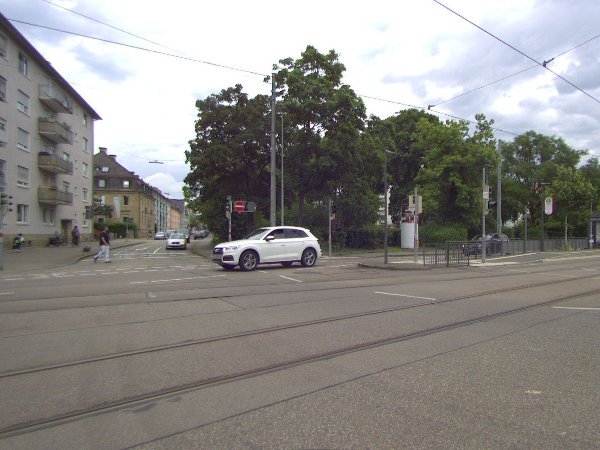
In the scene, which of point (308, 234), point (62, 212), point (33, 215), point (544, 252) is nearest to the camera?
point (308, 234)

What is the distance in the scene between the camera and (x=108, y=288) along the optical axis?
928cm

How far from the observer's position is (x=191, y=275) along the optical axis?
11758mm

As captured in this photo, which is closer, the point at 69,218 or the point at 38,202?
the point at 38,202

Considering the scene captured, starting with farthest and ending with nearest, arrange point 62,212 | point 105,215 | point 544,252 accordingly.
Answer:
point 105,215
point 62,212
point 544,252

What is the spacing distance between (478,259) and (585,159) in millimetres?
37704

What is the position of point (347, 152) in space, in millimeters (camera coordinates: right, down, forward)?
(2796, -4043, 21322)

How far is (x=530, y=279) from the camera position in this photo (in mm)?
10778

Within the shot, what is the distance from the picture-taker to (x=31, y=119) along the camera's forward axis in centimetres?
3287

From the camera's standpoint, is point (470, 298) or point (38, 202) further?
point (38, 202)

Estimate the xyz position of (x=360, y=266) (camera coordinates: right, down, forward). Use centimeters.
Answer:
(236, 153, 1414)

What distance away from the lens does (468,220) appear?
34747 millimetres

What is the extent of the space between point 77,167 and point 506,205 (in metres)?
64.0

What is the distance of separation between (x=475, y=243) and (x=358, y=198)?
10509mm

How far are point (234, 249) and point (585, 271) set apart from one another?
12839mm

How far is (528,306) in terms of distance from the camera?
690 cm

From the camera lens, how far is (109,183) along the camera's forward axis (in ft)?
259

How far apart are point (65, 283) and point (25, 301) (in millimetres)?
2599

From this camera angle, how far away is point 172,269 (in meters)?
13.8

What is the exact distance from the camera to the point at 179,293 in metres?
8.69

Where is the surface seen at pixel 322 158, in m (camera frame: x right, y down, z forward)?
(1.24, -3.45, 19.95)

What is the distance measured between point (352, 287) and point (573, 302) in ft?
15.6

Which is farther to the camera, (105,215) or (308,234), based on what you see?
(105,215)
